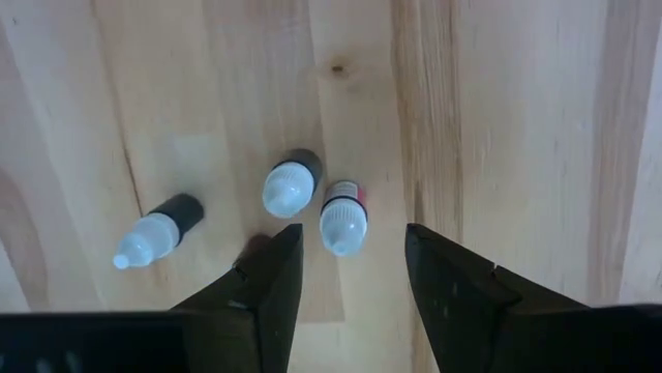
Q: Exercise: find the lateral displacement from the fingertips to the small bottle at (161, 227).
A: 7.7 cm left
Q: how far till the fingertips are even with the small bottle at (161, 227)
A: 2.2 cm
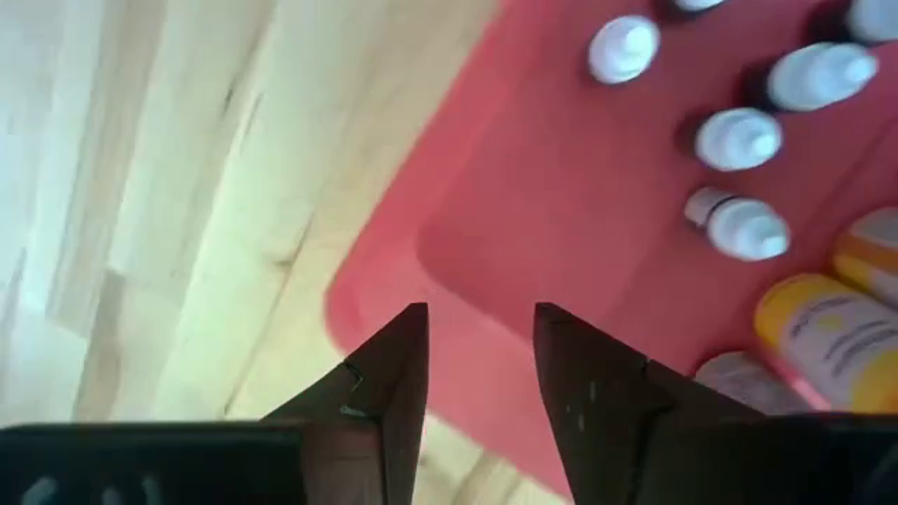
Q: Exercise: find the lateral displacement from the fingertips to the small bottle at (747, 229).
A: 7.9 cm right
Q: how far till the fingertips are even with the small bottle at (747, 229)
A: 3.4 cm
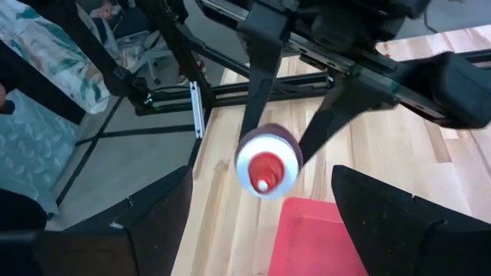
Q: Exercise: find the lateral displacement from the fingertips to the red tray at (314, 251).
A: 11.1 cm right
Q: how far till the fingertips are even with the red tray
A: 23.7 cm
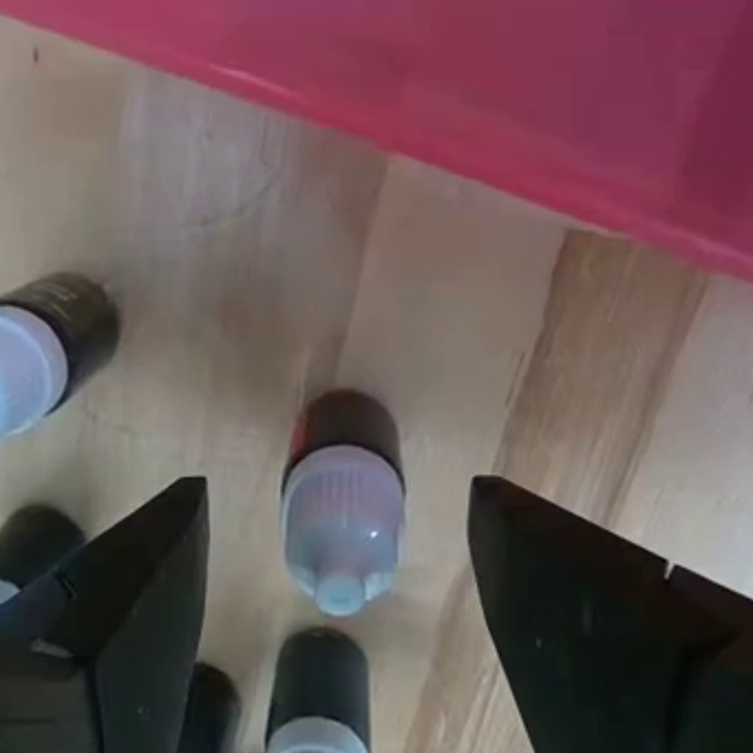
Q: Exercise: find the lateral displacement from the fingertips to the small bottle at (12, 356).
A: 4.6 cm left
